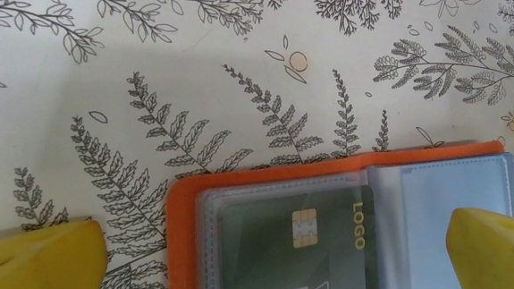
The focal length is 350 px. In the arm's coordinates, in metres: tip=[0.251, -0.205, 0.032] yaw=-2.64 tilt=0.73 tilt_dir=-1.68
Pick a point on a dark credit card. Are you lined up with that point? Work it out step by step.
Dark credit card: pixel (290, 262)
Going straight down, the gripper lands at: (253, 220)
Error right in the image ~ 0.013 m
Error up in the image ~ -0.015 m
Image right, in the arm's axes = (cos(yaw), sin(yaw)) = (cos(-2.64), sin(-2.64)) = (-0.877, -0.481)
Image up, in the arm's axes = (-sin(yaw), cos(yaw)) = (0.481, -0.877)
Move = error right * image right + error up * image up = 0.013 * (-0.877, -0.481) + (-0.015) * (0.481, -0.877) = (-0.019, 0.007) m
New position = tip + move = (0.251, -0.205) + (-0.019, 0.007) = (0.232, -0.198) m
Distance to move = sqrt((-0.019)**2 + 0.007**2) = 0.02025 m
Lined up (within 0.02 m)? 0.02025 >= 0.02, so no
